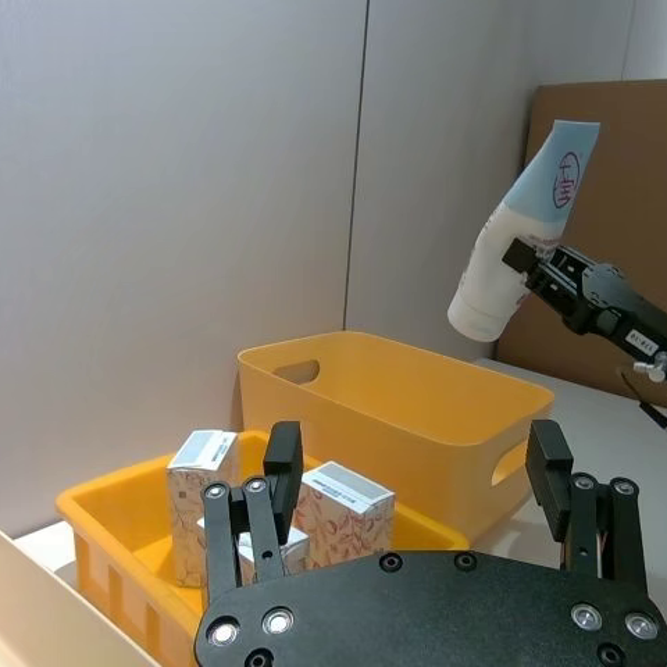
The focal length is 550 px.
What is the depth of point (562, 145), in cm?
35.6
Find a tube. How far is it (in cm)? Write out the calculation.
Position in the image: (532, 211)
Opposite edges: (461, 333), (590, 122)
Span in pixels = √((590 − 461)² + (333 − 122)²) = 247 px
Real span ≈ 18.0 cm
Distance from the camera = focal length × real span ÷ span in pixels = 550 × 18.0 ÷ 247 = 40.1 cm
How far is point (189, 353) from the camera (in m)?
0.537
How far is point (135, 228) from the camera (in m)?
0.464
